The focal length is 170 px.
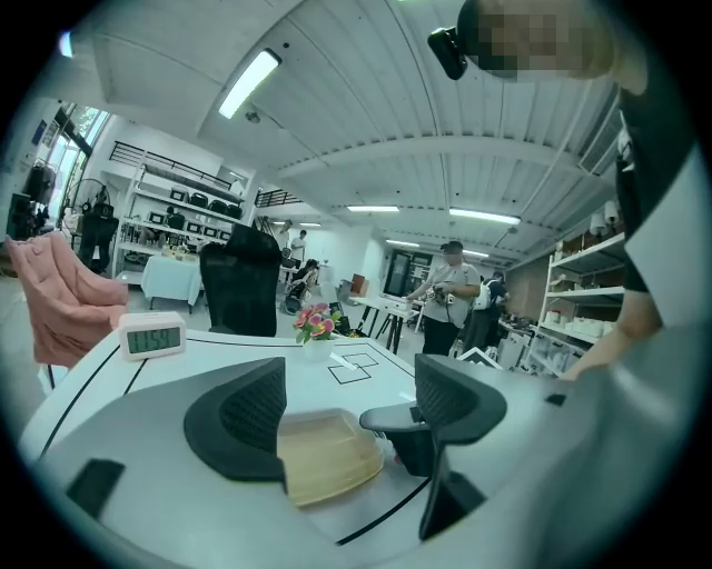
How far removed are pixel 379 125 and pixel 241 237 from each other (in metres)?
2.135

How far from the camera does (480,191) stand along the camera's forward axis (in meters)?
2.266

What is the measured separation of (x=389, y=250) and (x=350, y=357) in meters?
4.814

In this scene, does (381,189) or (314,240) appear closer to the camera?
(381,189)

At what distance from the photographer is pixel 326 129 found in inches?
73.40

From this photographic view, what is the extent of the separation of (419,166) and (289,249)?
3.291 meters

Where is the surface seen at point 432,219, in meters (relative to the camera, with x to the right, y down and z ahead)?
(1.964, -1.535, 3.883)

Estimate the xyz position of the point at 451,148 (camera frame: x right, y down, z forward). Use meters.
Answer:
(1.149, -1.572, 1.524)

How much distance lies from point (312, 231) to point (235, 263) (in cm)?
454.6

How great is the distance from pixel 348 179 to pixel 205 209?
105.83 inches

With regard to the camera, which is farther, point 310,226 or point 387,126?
point 310,226

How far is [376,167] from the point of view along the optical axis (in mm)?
2543

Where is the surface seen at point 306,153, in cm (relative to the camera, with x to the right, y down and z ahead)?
(-85.3, -225.0, 250.9)

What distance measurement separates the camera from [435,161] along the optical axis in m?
1.996

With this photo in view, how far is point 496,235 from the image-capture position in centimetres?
339.5

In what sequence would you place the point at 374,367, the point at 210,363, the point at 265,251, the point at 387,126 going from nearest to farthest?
the point at 210,363
the point at 374,367
the point at 265,251
the point at 387,126

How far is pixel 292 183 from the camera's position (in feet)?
11.786

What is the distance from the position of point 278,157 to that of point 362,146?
1767 millimetres

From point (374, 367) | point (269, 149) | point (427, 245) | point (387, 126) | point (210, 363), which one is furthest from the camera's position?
point (427, 245)

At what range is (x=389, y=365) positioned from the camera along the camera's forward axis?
475 millimetres

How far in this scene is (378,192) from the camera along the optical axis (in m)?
3.404

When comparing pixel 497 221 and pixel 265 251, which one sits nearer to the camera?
pixel 265 251

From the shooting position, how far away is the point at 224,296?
0.688m
